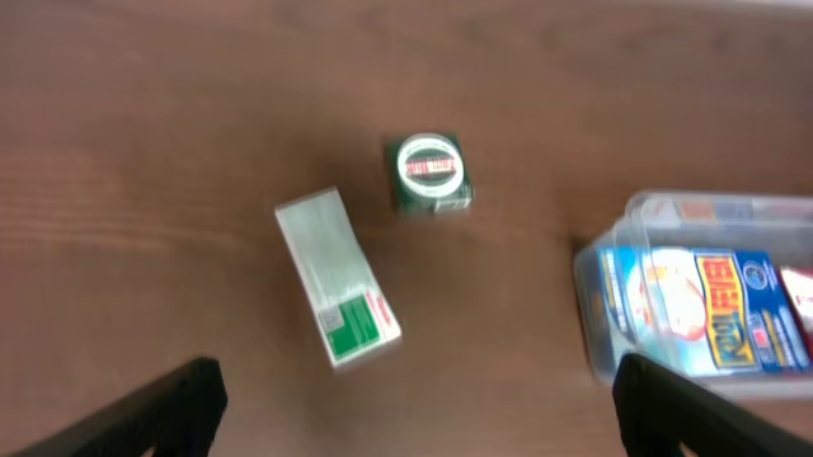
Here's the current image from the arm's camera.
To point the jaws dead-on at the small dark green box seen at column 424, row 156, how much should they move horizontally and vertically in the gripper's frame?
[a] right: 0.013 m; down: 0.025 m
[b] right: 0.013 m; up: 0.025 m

[a]

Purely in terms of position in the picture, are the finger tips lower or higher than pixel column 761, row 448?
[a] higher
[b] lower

[a]

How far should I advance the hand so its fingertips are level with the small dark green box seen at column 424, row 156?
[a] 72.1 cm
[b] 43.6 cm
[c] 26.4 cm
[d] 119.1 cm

[c]

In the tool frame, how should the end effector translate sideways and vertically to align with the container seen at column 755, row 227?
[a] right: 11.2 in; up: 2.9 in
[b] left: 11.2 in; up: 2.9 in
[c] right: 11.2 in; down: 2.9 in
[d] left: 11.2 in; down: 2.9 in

[c]

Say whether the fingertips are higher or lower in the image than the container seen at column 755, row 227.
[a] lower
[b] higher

[a]

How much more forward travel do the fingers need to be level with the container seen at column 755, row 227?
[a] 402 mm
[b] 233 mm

[b]

